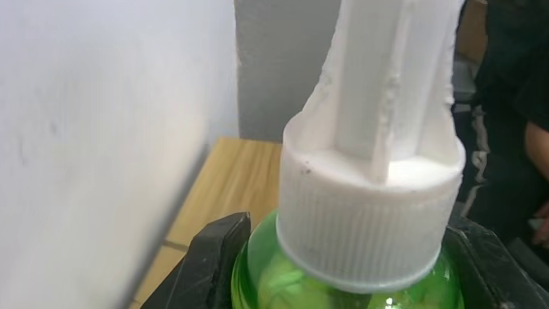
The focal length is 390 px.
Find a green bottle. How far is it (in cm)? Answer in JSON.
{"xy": [347, 302], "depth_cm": 6.1}
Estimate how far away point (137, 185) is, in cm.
36.4
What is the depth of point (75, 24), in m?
0.253
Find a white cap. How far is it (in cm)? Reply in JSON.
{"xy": [373, 155], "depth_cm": 5.4}
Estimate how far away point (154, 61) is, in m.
0.370
